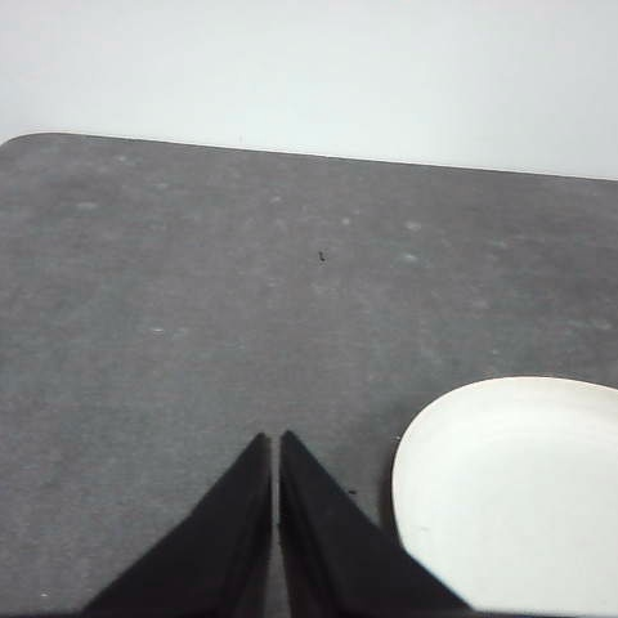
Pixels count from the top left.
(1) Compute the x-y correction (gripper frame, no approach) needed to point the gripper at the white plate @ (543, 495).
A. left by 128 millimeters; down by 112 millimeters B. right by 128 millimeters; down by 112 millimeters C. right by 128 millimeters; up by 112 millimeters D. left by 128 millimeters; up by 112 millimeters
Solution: B. right by 128 millimeters; down by 112 millimeters
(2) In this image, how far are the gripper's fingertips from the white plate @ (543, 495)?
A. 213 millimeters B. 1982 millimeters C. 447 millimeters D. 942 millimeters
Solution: A. 213 millimeters
